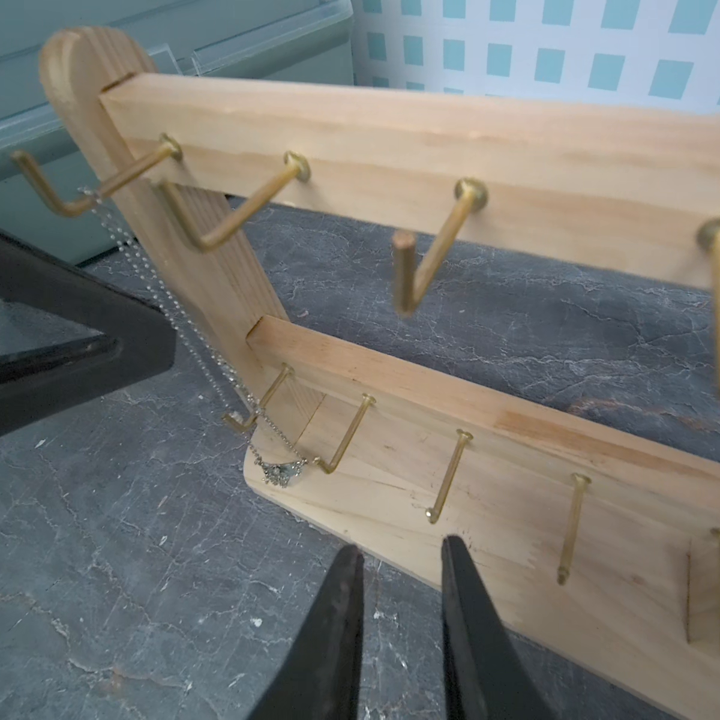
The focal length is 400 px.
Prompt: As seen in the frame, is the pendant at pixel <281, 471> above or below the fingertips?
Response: Above.

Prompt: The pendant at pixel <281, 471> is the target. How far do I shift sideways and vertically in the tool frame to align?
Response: Left by 65mm, down by 66mm.

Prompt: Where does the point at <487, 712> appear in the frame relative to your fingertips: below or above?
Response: Below.

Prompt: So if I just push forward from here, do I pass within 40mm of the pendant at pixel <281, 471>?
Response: No.

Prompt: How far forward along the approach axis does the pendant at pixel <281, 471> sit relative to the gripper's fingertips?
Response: Roughly 106mm.

